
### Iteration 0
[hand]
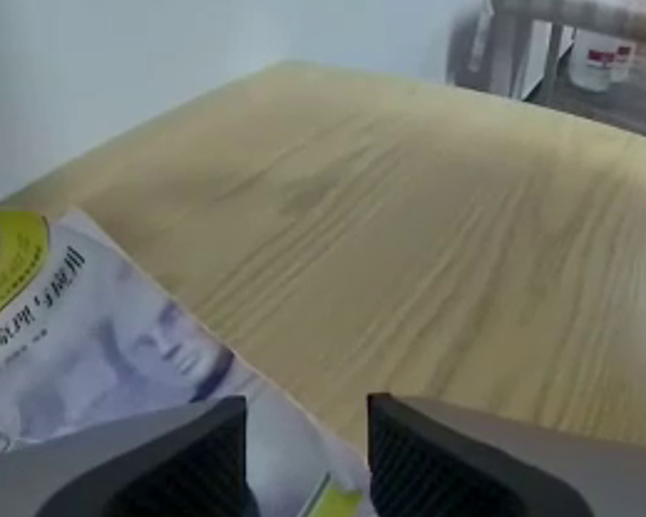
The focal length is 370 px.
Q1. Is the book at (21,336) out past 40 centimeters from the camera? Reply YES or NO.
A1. NO


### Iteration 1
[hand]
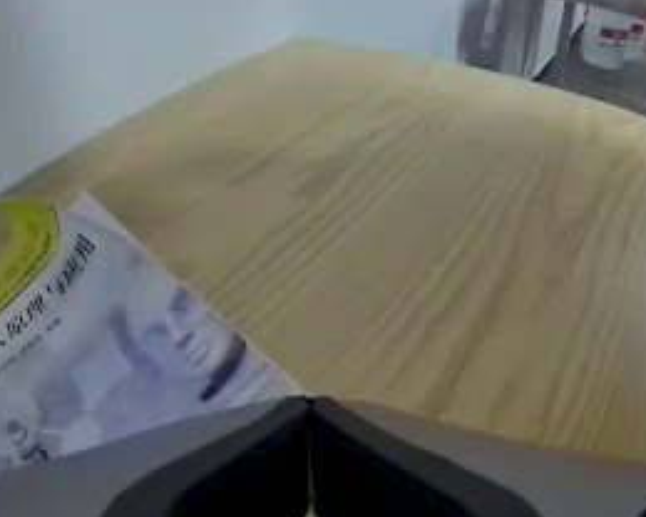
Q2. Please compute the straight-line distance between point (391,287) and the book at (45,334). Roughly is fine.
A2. 19 centimeters

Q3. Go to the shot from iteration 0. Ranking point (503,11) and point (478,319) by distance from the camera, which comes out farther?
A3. Point (503,11)

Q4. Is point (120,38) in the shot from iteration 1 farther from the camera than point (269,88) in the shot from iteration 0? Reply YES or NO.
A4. NO


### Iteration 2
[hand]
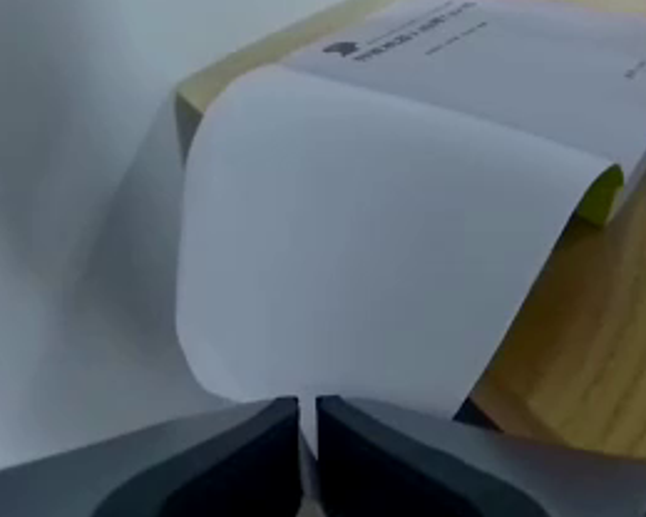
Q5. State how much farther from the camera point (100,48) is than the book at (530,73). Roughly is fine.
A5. 16 centimeters

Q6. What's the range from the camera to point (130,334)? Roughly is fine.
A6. 57 centimeters

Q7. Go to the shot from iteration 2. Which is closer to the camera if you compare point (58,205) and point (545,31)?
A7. Point (545,31)

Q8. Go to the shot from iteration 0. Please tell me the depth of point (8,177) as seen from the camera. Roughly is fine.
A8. 32 centimeters


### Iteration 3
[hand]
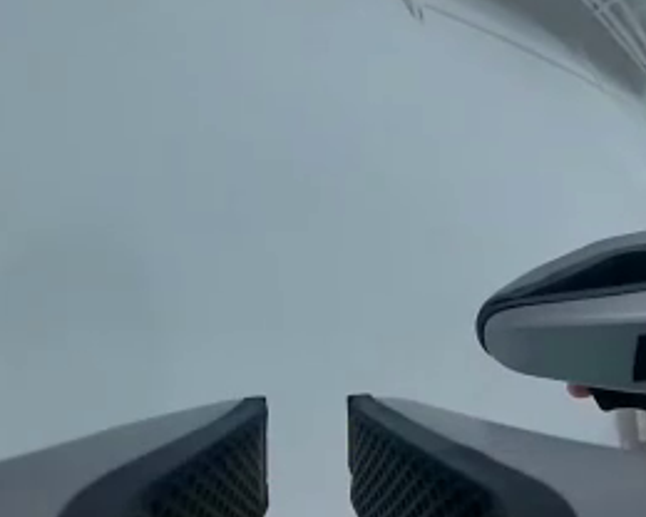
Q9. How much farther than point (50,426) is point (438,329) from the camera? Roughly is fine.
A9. 34 centimeters

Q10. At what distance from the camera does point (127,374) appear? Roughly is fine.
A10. 41 centimeters

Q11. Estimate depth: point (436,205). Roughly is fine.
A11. 80 centimeters

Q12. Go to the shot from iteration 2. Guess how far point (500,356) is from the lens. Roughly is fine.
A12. 11 centimeters

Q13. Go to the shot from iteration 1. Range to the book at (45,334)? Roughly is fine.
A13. 17 centimeters

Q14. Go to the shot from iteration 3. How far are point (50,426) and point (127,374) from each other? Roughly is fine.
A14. 11 centimeters

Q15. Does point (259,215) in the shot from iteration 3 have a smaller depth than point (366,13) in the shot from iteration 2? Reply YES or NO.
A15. NO

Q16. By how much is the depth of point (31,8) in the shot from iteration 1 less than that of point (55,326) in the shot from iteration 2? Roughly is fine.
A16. 24 centimeters

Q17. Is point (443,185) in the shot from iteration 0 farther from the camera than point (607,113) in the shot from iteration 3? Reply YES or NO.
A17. NO

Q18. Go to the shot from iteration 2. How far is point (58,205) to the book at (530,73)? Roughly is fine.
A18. 50 centimeters

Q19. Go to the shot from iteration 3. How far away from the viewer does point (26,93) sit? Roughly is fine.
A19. 43 centimeters

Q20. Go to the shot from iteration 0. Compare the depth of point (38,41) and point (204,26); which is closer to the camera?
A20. Point (38,41)

